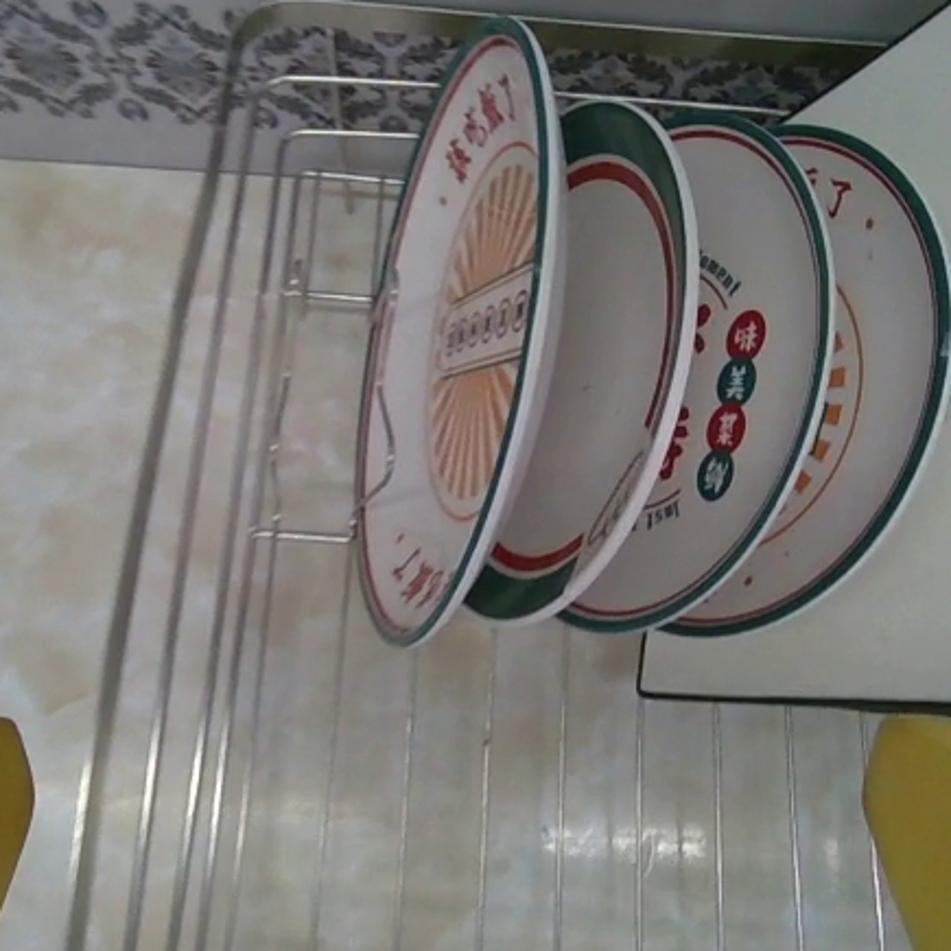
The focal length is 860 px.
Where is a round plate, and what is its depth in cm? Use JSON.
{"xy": [630, 224], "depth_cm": 27.1}
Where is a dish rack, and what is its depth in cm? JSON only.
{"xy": [304, 785], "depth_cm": 34.7}
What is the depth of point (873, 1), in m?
0.308
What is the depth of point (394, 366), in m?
0.362
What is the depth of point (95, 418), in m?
0.389
